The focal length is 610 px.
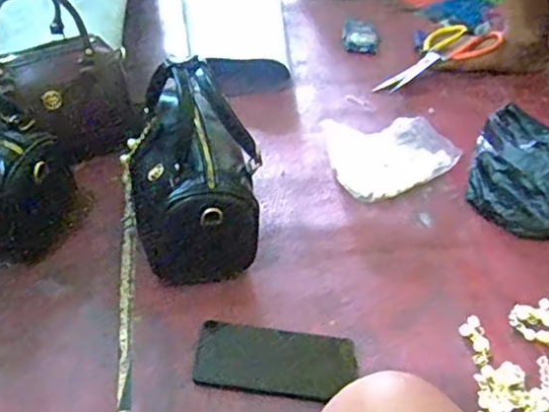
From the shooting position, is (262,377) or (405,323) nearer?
(262,377)

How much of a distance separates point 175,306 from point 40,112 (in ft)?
1.020

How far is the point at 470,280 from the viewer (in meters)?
0.758

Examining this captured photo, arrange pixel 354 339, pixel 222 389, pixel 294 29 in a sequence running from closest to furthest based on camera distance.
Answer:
1. pixel 222 389
2. pixel 354 339
3. pixel 294 29

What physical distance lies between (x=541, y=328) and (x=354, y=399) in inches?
13.71

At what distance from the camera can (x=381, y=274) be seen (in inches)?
29.60

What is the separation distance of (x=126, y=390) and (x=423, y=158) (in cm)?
55.5

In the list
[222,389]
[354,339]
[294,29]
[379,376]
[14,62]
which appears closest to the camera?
[379,376]

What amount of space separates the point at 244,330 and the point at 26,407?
0.233 meters

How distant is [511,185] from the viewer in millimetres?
867

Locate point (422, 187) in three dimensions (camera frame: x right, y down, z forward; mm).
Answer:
(214, -26, 896)

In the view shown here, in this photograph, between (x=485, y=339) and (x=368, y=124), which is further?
(x=368, y=124)

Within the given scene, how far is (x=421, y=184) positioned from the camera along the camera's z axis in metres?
0.903

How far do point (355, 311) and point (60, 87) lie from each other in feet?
1.546

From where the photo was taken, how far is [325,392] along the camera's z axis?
627 mm

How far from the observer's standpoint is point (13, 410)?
1.923ft

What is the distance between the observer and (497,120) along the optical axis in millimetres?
943

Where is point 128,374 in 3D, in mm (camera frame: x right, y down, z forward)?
(-155, 178, 646)

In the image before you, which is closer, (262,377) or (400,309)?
(262,377)

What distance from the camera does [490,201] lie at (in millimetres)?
865

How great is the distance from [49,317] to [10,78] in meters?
0.307

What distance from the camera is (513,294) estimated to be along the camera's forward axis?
0.755 m

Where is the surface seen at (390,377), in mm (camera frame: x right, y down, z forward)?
(93, 138, 496)
